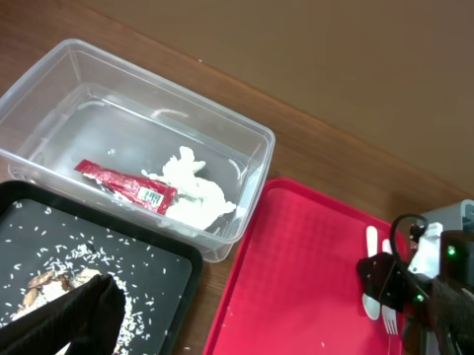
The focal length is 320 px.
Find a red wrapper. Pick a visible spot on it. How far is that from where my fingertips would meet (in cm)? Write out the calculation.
Where the fingertips would meet: at (273, 291), depth ≈ 9.5 cm
Red wrapper: at (123, 185), depth ≈ 43.7 cm
Forward = object depth - fingertip depth = 43.7 - 9.5 = 34.2 cm
Right of the fingertips ≈ -20.9 cm
Down from the fingertips ≈ -2.3 cm
Distance = √(forward² + right² + down²) = √(34.2² + (-20.9)² + (-2.3)²) = 40.1 cm
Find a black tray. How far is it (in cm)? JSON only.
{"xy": [173, 266], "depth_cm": 44.8}
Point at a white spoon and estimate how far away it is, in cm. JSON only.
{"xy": [371, 310], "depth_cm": 51.5}
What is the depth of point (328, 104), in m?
0.625
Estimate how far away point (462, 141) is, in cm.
61.6
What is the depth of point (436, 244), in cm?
43.3
